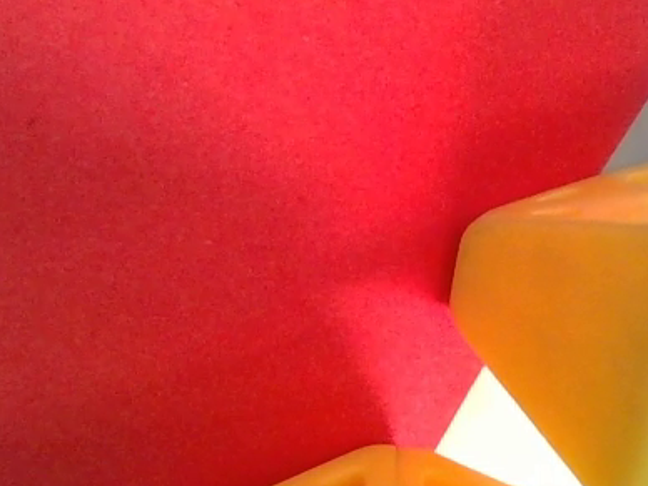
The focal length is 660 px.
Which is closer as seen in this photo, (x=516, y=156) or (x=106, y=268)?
(x=106, y=268)

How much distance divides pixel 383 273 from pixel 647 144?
5.4 cm

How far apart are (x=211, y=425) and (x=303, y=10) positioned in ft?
0.157

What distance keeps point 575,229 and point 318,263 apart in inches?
1.21

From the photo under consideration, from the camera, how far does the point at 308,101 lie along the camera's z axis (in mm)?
74

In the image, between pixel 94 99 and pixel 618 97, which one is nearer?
pixel 94 99

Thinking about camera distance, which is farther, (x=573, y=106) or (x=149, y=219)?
(x=573, y=106)

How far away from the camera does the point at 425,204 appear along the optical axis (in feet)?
0.279

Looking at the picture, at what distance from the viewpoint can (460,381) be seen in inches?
3.80

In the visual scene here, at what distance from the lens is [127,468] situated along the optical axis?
75 mm

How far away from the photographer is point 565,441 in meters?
0.065

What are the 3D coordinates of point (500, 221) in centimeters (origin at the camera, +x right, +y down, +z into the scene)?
(2.2, -0.3, 8.0)

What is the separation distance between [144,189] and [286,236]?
0.017 m

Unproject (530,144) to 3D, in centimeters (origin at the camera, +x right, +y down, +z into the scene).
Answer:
(2.9, -1.4, 9.2)

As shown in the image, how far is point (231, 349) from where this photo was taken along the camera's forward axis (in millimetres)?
77

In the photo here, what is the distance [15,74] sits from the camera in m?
0.060

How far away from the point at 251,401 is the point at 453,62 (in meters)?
0.049

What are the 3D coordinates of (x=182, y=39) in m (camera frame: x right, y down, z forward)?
(-0.014, -0.020, 0.066)

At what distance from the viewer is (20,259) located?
0.065 meters

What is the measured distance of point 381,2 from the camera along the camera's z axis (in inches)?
2.93
